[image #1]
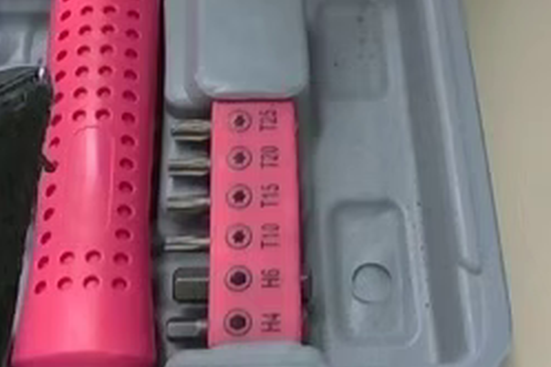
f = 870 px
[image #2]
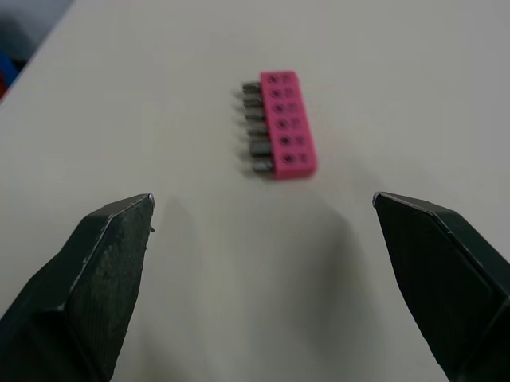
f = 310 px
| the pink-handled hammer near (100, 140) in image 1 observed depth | 15.6 cm |
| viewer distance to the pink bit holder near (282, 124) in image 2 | 13.2 cm |
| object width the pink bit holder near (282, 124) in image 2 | 2.6 cm |
